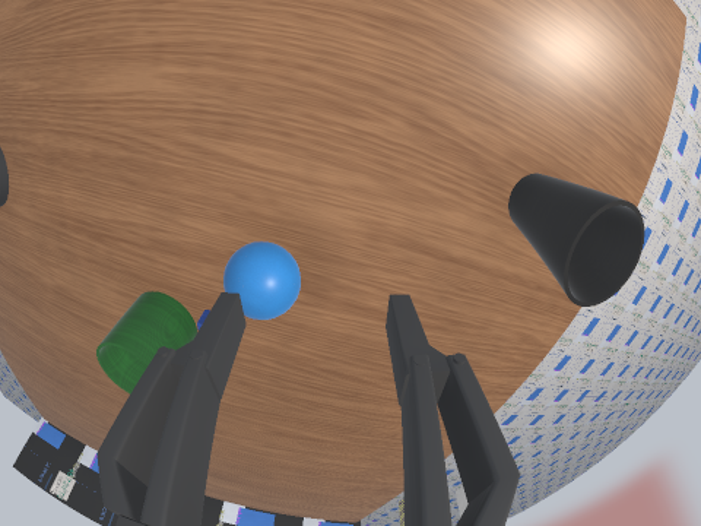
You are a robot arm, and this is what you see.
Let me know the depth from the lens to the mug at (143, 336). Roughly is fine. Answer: 21 centimetres
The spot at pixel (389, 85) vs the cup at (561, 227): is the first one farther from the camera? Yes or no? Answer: yes
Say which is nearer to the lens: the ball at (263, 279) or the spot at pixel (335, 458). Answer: the ball at (263, 279)
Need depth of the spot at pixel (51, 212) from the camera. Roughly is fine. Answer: 21 centimetres
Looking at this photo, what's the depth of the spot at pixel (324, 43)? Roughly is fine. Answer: 16 centimetres
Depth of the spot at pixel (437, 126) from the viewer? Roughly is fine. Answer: 19 centimetres
